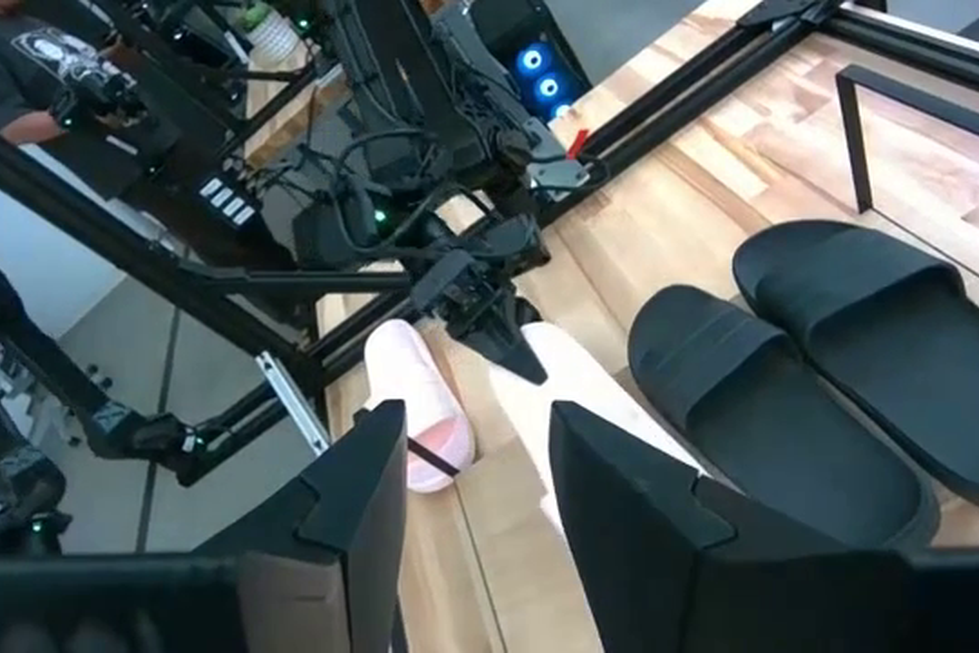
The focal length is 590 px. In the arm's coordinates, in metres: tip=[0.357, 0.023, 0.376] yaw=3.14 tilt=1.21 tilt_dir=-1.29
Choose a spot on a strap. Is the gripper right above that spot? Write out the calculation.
Strap: pixel (863, 262)
Going straight down, the gripper lands: below the picture
Offset right in the picture ≈ 0.119 m
Offset up in the picture ≈ 0.217 m
Picture right, in the arm's axes = (cos(yaw), sin(yaw)) = (cos(3.14), sin(3.14)) = (-1.000, 0.002)
Picture up, in the arm's axes = (-sin(yaw), cos(yaw)) = (-0.002, -1.000)
Move = offset right · picture right + offset up · picture up = 0.119 · (-1.000, 0.002) + 0.217 · (-0.002, -1.000) = (-0.119, -0.217) m
New position = tip + move = (0.357, 0.023) + (-0.119, -0.217) = (0.238, -0.194) m
Distance to move = √((-0.119)² + (-0.217)²) = 0.247 m
Lined up (within 0.02 m)? 0.247 ≥ 0.02, so no
